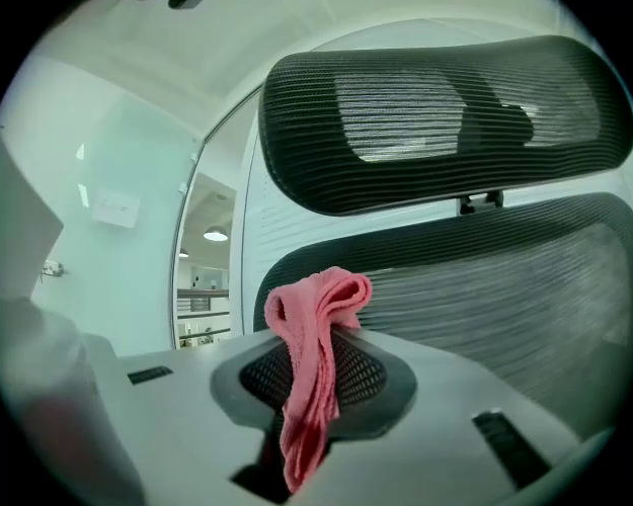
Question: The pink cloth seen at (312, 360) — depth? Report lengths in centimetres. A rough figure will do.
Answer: The pink cloth seen at (312, 360) appears at a camera distance of 8 cm.

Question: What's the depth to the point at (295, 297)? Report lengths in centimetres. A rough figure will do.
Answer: From where the picture was taken, the point at (295, 297) is about 8 cm away.

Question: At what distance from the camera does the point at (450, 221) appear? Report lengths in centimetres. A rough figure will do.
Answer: In camera coordinates, the point at (450, 221) has a depth of 11 cm.

